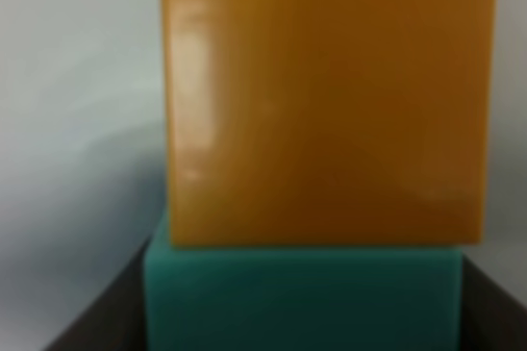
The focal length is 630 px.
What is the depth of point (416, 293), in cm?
8.5
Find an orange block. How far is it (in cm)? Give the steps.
Pixel: (328, 48)
Opposite edges: (166, 87), (487, 83)
Size in pixels = √((487 - 166)² + (87 - 83)²) = 321 px
True size ≈ 4.2 cm
Distance from the camera = focal length × true size / size in pixels = 630 × 4.2 / 321 = 8.2 cm
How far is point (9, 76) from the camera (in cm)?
11.1
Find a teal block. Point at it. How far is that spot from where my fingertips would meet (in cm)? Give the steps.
Where the fingertips would meet: at (284, 266), depth ≈ 12.0 cm
Teal block: at (245, 299), depth ≈ 8.6 cm
Ahead = object depth - fingertip depth = 8.6 - 12.0 = -3.4 cm
Right of the fingertips ≈ -0.7 cm
Down from the fingertips ≈ -0.4 cm
Distance = √(ahead² + right² + down²) = √((-3.4)² + (-0.7)² + (-0.4)²) = 3.5 cm
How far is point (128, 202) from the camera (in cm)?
11.5
